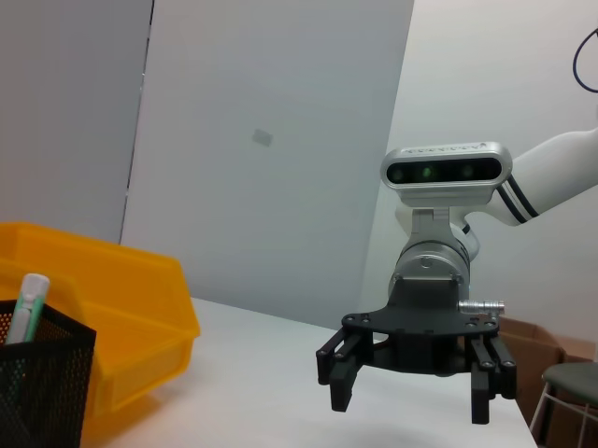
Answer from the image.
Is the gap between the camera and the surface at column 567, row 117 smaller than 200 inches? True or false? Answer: True
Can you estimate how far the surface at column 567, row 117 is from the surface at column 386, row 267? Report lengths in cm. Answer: 100.8 centimeters
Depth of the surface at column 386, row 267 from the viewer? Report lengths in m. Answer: 2.566 meters
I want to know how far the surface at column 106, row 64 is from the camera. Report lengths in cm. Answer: 78.3 centimeters
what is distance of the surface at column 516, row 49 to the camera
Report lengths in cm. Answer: 243.0 centimeters
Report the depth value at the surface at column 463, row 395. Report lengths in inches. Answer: 25.6 inches
